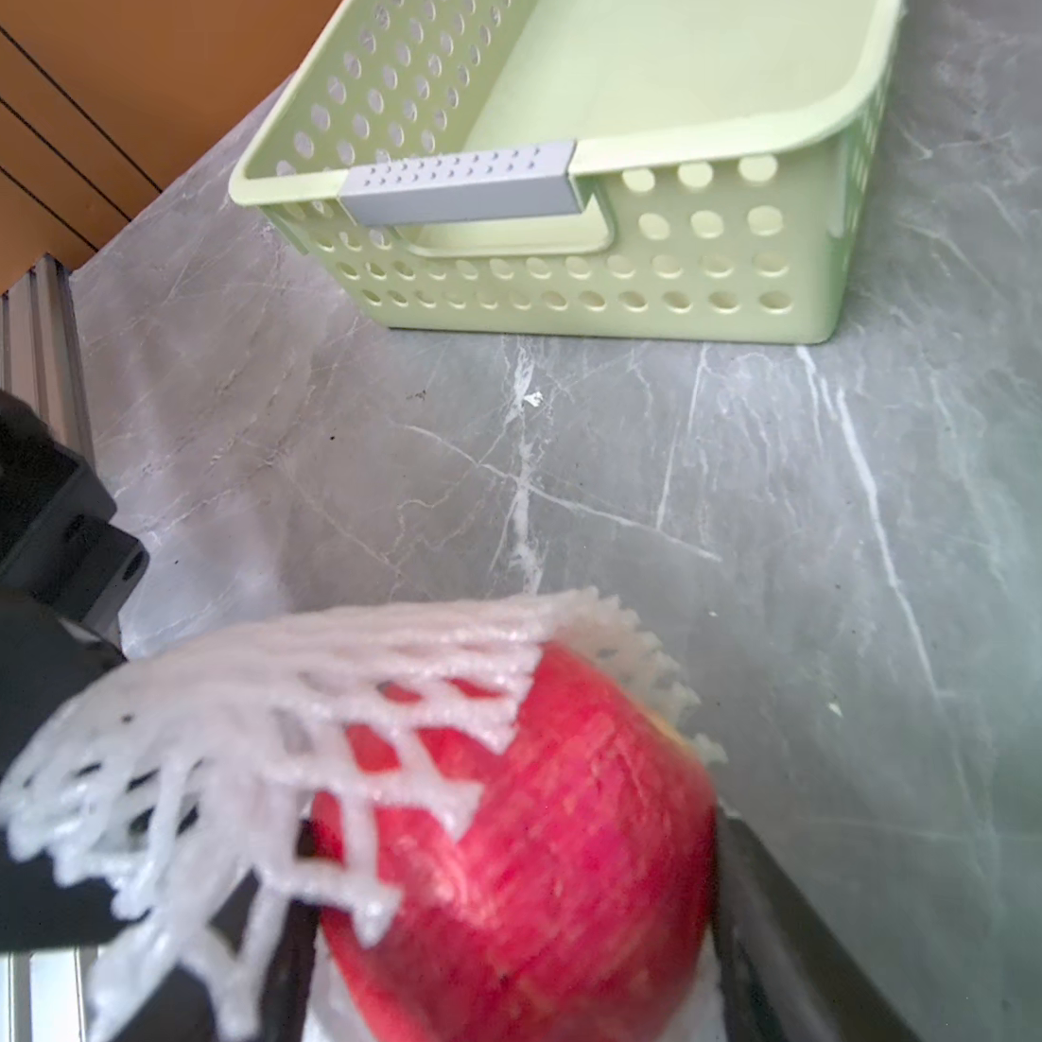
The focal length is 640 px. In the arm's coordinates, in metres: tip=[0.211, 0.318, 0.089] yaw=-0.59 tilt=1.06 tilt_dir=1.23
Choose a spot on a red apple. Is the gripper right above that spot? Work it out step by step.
Red apple: pixel (513, 853)
Going straight down, the gripper lands at: (523, 856)
Gap right in the image ~ 0.008 m
Gap up in the image ~ -0.002 m
Image right, in the arm's axes = (cos(yaw), sin(yaw)) = (cos(-0.59), sin(-0.59)) = (0.831, -0.556)
Image up, in the arm's axes = (-sin(yaw), cos(yaw)) = (0.556, 0.831)
Move = gap right * image right + gap up * image up = 0.008 * (0.831, -0.556) + (-0.002) * (0.556, 0.831) = (0.006, -0.006) m
New position = tip + move = (0.211, 0.318) + (0.006, -0.006) = (0.217, 0.312) m
Length of the move = sqrt(0.006**2 + (-0.006)**2) = 0.008 m
Lined up (within 0.02 m)? 0.008 < 0.02, so yes
